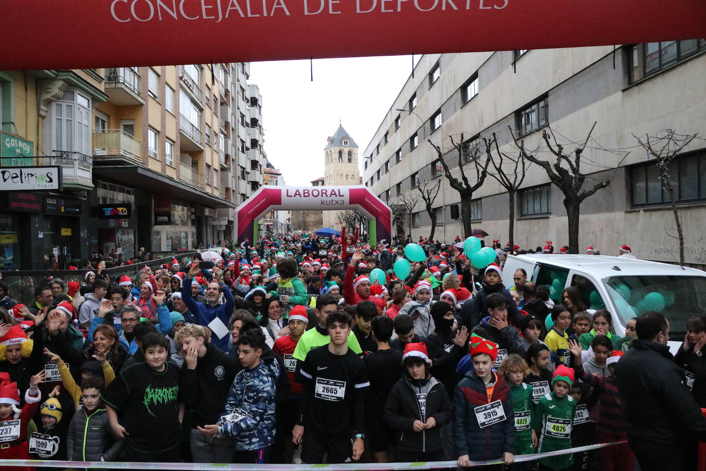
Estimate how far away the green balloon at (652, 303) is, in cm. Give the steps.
Edge pixels: (642, 302), (665, 302)
True span ≈ 27.0 cm
Apparent span = 665 - 642 = 23 px
Focal length ≈ 500 px
Depth = focal length × true span / apparent span = 500 × 27.0 / 23 = 587.0 cm
